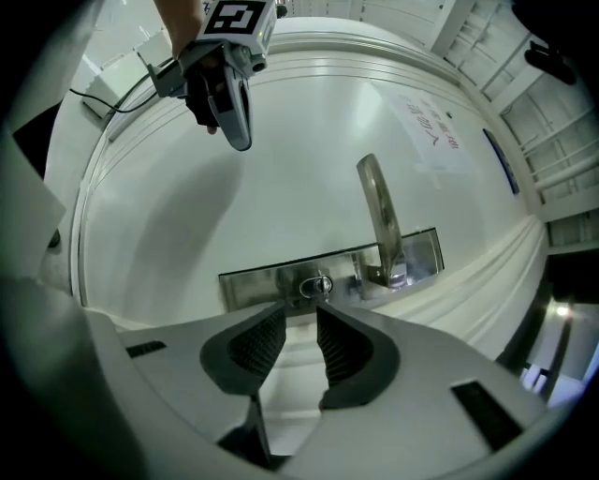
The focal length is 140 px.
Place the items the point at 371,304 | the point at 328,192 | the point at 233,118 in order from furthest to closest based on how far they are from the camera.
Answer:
the point at 328,192, the point at 371,304, the point at 233,118

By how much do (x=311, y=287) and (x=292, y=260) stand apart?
0.138ft

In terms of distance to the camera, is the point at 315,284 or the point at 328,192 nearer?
the point at 315,284

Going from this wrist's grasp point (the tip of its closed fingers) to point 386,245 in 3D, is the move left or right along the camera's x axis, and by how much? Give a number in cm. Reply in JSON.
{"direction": "right", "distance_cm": 8.6}

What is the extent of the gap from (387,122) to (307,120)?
0.546 feet

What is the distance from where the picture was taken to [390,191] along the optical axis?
7.63 inches

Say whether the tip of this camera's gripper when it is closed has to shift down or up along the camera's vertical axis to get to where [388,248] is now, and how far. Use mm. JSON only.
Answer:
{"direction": "up", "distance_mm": 42}

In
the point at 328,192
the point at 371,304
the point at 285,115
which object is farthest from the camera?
the point at 285,115

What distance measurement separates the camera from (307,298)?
166 millimetres

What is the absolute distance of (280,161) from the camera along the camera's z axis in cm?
20.6

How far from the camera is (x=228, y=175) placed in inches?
8.07

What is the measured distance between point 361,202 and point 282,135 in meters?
0.174

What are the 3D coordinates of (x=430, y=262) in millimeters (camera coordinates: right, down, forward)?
(199, 39, 170)

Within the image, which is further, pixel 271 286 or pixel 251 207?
pixel 251 207

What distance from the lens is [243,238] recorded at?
0.190 metres

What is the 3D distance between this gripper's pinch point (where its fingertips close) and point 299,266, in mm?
68

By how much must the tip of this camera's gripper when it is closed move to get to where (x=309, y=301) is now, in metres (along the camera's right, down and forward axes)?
(0.018, 0.027, 0.058)

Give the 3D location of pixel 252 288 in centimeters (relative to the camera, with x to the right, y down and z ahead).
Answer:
(-6.3, 6.7, 17.2)

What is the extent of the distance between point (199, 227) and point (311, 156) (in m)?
0.208

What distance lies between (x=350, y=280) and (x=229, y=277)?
159mm

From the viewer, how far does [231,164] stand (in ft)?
0.682

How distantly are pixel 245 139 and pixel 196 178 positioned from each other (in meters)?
0.129

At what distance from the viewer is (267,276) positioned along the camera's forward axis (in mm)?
173

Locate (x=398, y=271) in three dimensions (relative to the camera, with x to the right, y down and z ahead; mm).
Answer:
(89, 32, 113)

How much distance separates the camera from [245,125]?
14.0 cm

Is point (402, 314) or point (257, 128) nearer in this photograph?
point (402, 314)

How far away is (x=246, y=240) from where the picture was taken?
0.190 m
